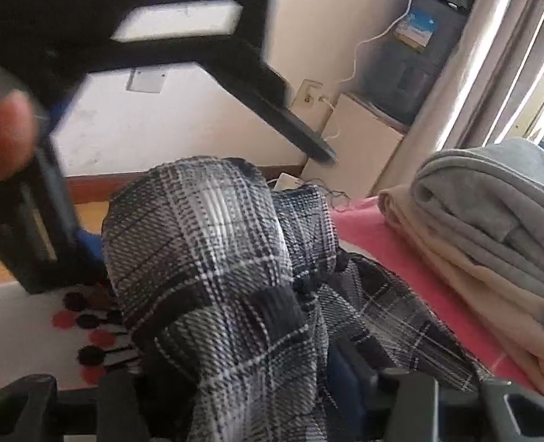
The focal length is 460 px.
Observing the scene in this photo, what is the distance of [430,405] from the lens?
3.18 inches

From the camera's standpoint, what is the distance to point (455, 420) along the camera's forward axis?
0.268 feet

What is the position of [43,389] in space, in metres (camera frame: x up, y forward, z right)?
(-0.033, 0.082, -0.047)

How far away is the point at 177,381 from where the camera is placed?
0.094 m

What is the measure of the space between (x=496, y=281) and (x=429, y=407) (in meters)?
0.261

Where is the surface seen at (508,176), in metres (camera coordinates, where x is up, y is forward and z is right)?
(0.037, 0.311, 0.175)

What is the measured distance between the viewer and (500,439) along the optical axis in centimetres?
6.4

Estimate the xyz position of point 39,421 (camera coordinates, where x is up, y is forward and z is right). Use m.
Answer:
(-0.034, 0.069, -0.041)

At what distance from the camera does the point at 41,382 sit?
8.4 centimetres

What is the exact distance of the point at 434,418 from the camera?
0.076 metres

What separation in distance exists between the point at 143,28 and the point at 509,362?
0.877 meters

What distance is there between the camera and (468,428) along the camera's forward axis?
0.080m

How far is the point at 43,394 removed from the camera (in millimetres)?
79

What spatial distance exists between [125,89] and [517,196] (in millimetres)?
825

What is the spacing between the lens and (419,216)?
0.357 meters
